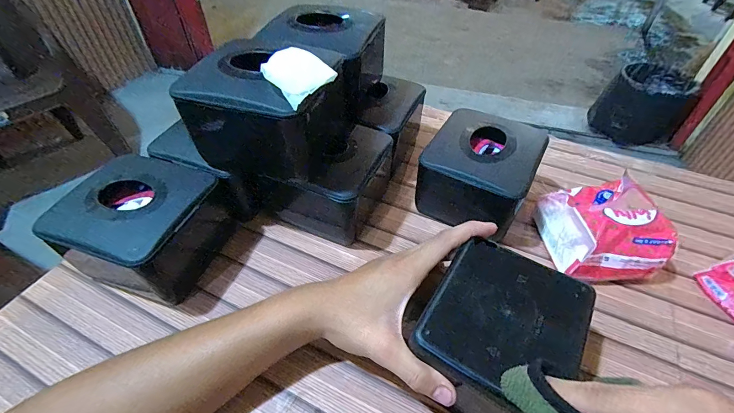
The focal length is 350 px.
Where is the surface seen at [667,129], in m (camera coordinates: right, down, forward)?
(1.422, -0.364, 1.666)

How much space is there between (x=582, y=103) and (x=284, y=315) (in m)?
2.327

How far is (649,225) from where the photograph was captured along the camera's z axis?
34.0cm

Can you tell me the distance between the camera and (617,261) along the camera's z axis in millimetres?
353

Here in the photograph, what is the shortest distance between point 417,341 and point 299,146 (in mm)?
253

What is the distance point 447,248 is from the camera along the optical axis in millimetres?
300

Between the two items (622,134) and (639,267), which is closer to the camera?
(639,267)

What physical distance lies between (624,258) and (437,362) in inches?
9.24

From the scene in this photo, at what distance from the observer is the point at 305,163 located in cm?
41.6

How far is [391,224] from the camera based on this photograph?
0.426 metres

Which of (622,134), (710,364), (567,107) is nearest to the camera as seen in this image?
(710,364)

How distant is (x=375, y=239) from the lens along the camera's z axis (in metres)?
0.408

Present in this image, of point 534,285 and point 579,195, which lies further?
point 579,195

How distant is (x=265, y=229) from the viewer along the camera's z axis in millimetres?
412

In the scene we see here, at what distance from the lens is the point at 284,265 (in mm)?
384

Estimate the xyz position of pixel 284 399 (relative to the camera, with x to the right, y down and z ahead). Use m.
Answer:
(-0.069, 0.161, 0.294)

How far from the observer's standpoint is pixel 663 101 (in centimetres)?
160.6

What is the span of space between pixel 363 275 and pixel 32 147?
244mm

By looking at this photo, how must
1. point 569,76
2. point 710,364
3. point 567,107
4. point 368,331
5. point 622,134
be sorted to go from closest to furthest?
point 368,331
point 710,364
point 622,134
point 567,107
point 569,76

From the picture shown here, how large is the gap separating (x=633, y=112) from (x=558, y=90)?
2.063ft

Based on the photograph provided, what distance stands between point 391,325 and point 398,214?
18.2 cm

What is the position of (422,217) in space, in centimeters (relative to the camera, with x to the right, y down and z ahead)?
(6.8, 1.4, 43.4)

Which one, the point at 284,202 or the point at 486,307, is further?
the point at 284,202
